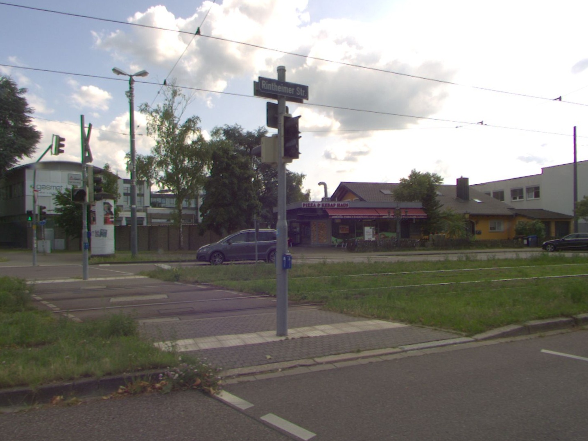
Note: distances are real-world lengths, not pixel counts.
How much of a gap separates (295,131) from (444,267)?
13.2 metres

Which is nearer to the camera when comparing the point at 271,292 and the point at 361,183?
the point at 271,292

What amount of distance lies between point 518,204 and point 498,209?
12.2 m

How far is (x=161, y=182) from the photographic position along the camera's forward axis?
109 feet

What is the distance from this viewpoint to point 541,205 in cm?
5294

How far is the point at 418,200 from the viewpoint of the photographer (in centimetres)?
3829

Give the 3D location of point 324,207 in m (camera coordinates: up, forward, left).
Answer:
(1.12, 35.56, -2.70)

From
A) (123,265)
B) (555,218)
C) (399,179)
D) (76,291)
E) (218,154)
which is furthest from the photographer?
(555,218)

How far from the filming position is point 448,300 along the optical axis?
8244 mm

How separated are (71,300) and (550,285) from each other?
11945 mm

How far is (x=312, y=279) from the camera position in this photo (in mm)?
11315

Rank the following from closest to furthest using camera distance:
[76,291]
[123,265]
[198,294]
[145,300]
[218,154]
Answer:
[145,300], [198,294], [76,291], [123,265], [218,154]

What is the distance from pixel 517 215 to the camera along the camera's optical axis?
150 feet

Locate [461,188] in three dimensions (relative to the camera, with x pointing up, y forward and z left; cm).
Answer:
(369, 4873, -2007)

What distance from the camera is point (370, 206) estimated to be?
120ft

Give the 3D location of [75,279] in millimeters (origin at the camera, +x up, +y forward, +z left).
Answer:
(-1833, 12938, 7140)

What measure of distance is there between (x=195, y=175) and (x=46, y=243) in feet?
46.3

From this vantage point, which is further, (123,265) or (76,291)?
(123,265)

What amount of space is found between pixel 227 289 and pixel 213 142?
2427cm

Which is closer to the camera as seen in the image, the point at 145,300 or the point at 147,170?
the point at 145,300

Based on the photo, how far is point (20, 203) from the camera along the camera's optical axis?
1744 inches

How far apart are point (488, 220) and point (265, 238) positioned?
34.5m

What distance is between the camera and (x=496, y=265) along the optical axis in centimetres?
1717
